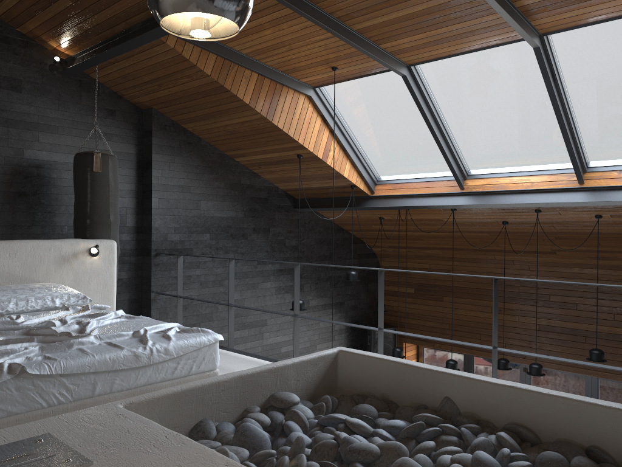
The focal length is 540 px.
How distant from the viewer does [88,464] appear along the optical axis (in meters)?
1.45

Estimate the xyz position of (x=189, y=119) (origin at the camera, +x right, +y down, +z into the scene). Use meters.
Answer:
(-1.44, -1.34, 6.41)

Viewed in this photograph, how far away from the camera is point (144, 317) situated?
3473mm

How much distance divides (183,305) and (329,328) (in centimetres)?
287

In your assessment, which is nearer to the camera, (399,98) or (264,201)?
(399,98)

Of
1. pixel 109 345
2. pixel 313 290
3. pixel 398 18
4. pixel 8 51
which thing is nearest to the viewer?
pixel 109 345

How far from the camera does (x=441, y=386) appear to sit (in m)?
2.44

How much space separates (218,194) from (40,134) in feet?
7.37

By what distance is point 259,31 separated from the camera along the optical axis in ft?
16.4

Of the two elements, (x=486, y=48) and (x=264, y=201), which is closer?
(x=486, y=48)

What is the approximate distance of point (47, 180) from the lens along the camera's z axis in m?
5.66

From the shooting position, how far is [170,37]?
4.95 metres

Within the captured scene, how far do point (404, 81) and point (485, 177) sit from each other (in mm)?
1570

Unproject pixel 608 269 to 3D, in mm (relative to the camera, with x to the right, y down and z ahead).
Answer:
(3950, 487, 7156)

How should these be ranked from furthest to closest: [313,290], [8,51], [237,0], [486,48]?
[313,290] → [8,51] → [486,48] → [237,0]

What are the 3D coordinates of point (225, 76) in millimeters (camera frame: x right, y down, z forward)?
(-858, -1562, 5417)

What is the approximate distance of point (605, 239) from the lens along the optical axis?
6530 millimetres

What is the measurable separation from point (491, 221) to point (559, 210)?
38.6 inches

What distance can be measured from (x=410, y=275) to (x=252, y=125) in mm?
4485

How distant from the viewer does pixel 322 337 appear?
8.64 meters

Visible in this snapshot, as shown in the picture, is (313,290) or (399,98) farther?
(313,290)

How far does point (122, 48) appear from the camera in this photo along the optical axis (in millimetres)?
4887

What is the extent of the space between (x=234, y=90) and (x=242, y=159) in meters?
1.75
